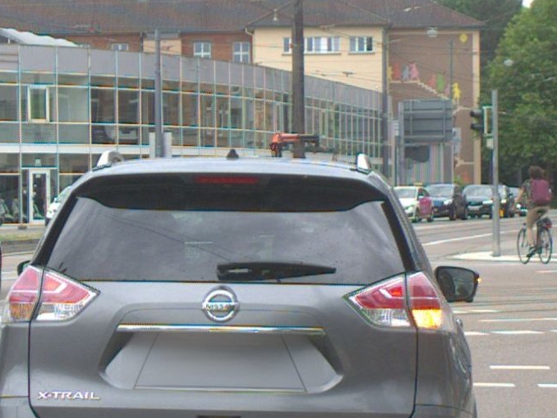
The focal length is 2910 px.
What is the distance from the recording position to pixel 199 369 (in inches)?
388

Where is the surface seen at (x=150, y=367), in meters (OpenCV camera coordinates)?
(-0.43, 0.53, 9.88)

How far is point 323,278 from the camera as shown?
9843 mm

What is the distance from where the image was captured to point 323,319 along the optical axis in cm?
979

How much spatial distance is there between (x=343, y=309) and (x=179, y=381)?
606 mm

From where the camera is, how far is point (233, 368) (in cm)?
993

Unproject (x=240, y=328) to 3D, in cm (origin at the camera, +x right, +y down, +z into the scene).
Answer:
(-13, 40, 977)

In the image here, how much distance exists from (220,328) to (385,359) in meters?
0.57

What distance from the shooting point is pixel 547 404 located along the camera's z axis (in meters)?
21.0

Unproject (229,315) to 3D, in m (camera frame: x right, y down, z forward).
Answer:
(-0.16, 0.35, 9.76)

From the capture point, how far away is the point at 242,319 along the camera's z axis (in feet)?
32.1

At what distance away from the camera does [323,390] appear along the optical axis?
9.86 m

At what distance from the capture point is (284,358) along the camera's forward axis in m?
9.79

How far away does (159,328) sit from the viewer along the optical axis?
980 centimetres
